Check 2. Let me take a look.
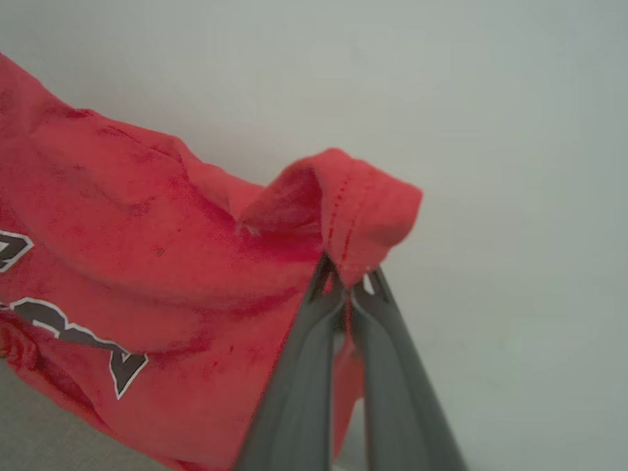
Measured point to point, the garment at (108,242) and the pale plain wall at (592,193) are 32 cm apart.
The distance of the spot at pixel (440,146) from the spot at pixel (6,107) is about 29 cm.
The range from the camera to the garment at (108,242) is 22 cm.
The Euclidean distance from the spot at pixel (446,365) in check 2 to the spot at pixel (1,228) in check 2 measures 39 cm.
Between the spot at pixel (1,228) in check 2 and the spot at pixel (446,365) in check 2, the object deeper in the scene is the spot at pixel (446,365) in check 2.
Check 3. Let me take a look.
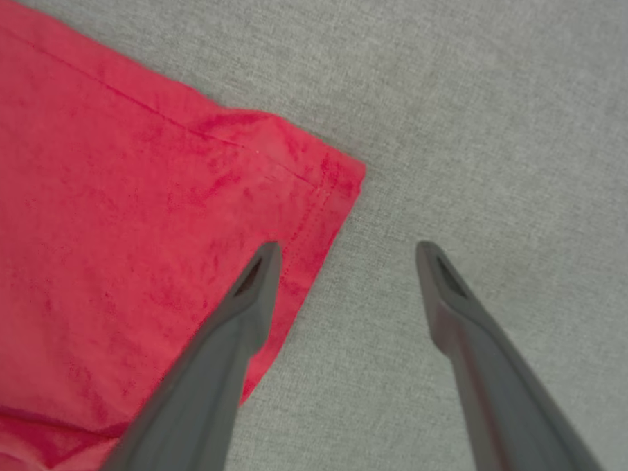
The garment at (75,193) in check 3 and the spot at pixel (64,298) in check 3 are 5 cm apart.
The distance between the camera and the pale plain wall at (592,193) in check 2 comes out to 21 cm.
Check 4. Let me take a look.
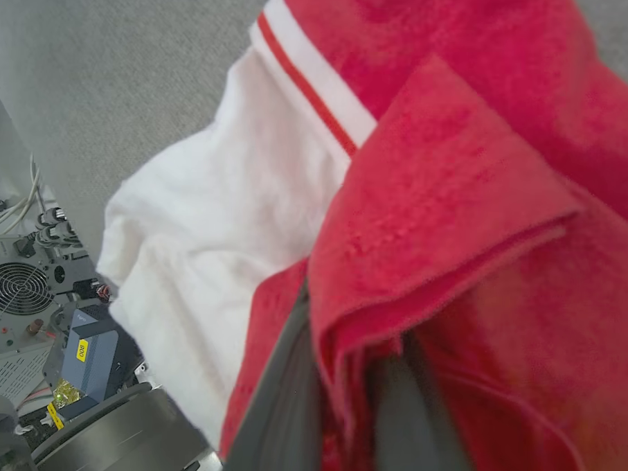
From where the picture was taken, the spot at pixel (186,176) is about 14 cm away.
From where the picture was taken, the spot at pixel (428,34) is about 9 cm away.
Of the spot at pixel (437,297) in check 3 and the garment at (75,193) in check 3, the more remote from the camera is the garment at (75,193) in check 3.
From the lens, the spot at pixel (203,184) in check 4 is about 13 cm away.
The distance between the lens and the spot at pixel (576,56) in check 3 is 15 cm.
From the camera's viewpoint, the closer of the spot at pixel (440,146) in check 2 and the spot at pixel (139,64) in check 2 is the spot at pixel (440,146) in check 2.
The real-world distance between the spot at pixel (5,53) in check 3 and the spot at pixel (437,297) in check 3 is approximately 18 cm.
